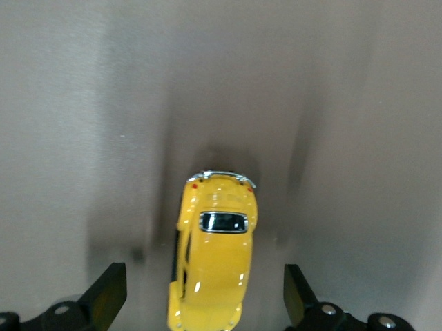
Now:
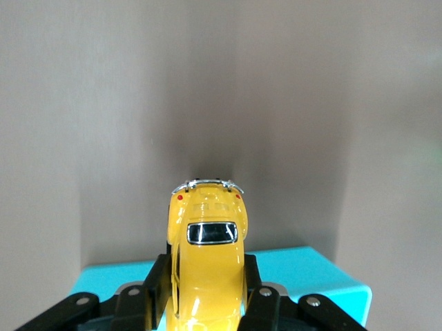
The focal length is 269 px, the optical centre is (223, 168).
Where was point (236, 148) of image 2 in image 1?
[275, 171]
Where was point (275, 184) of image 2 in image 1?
[329, 241]
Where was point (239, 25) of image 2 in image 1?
out of view
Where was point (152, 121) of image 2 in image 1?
[131, 96]
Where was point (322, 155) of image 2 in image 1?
[413, 204]
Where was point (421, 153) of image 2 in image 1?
out of view
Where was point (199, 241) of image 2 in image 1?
moved
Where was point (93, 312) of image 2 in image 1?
on the gripper
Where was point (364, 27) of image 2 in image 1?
out of view
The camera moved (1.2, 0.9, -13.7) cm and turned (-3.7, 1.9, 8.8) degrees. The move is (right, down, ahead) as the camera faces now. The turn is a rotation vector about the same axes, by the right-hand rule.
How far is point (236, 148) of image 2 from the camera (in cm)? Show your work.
Match in image 1: (275, 171)
Lens distortion: small
Corrected for the turn = (275, 171) rotated by (3.7, -1.9, -8.8) degrees = (264, 146)
Shift in x = 264 - 236 = 28 px
Pixels from centre = 264 - 223 = 41 px
Depth = (focal length * move right - pixels from centre * move ahead) / shift = (269 * 1.2 - 41 * (-13.7)) / 28 = (322.8 - (-561.7)) / 28 = 884.5 / 28 = 31.6 cm
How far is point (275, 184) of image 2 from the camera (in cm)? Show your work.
Match in image 1: (329, 241)
Lens distortion: small
Corrected for the turn = (329, 241) rotated by (3.7, -1.9, -8.8) degrees = (326, 206)
Shift in x = 326 - 275 = 51 px
Pixels from centre = 326 - 223 = 103 px
Depth = (focal length * move right - pixels from centre * move ahead) / shift = (269 * 1.2 - 103 * (-13.7)) / 51 = (322.8 - (-1411.1)) / 51 = 1733.9 / 51 = 34.0 cm
